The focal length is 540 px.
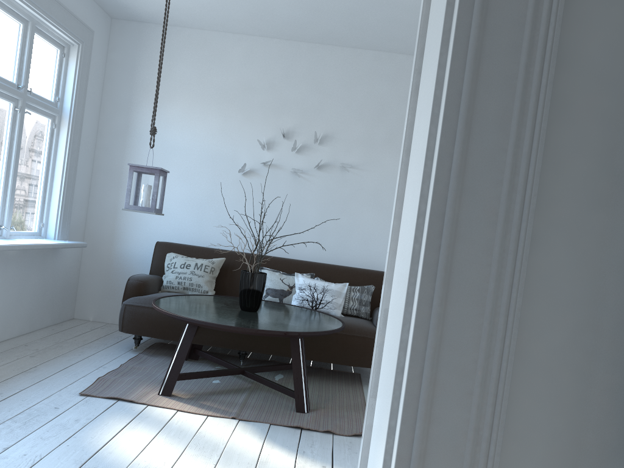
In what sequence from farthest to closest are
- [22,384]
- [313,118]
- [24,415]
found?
[313,118] → [22,384] → [24,415]

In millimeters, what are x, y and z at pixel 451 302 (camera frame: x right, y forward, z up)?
(239, 923, -100)

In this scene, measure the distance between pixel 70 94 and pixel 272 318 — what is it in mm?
2561

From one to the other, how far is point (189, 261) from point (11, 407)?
2.02 m

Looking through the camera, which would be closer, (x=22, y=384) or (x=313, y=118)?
(x=22, y=384)

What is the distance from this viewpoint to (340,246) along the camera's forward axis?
4954 mm

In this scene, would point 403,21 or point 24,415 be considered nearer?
point 24,415

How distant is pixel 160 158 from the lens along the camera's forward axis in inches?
197

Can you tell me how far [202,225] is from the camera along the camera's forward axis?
4998 mm

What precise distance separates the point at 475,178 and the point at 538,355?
34cm

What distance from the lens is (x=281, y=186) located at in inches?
196

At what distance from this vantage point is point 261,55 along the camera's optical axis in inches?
195

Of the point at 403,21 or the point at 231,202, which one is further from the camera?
the point at 231,202

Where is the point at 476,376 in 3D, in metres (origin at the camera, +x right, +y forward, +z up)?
(0.28, 0.92, -0.23)

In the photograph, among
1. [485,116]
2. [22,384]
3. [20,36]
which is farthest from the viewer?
[20,36]

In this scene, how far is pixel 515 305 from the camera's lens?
91 cm

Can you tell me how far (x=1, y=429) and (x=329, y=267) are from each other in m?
2.83

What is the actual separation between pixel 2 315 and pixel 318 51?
340 cm

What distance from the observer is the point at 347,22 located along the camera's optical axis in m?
4.38

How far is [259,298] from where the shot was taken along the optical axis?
3.66 m

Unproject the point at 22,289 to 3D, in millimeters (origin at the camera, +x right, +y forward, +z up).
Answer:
(-2213, 4135, -351)

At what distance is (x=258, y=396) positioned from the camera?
3.46m

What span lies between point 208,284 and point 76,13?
2.44 m
